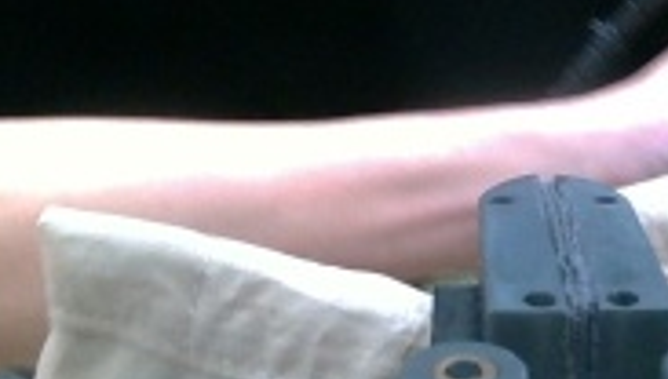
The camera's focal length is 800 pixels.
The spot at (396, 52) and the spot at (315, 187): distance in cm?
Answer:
94.7 cm.
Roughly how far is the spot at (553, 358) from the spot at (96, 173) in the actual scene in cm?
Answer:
19.4 cm.
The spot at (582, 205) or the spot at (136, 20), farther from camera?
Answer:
The spot at (136, 20).
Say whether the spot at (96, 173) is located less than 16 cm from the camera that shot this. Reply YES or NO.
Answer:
NO.
